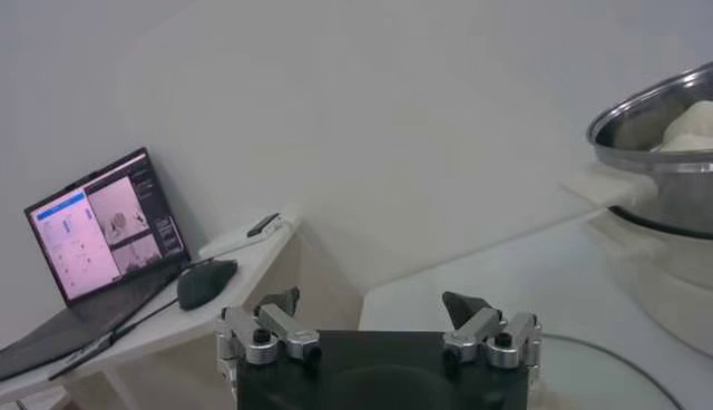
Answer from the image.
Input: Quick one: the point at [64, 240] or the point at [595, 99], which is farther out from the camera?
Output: the point at [64, 240]
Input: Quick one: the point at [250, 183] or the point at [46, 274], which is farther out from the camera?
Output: the point at [46, 274]
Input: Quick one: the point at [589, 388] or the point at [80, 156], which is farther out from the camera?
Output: the point at [80, 156]
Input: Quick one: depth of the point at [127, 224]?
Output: 762 millimeters
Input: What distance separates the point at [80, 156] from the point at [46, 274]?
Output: 326 millimeters
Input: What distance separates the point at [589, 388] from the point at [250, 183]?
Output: 627 millimeters
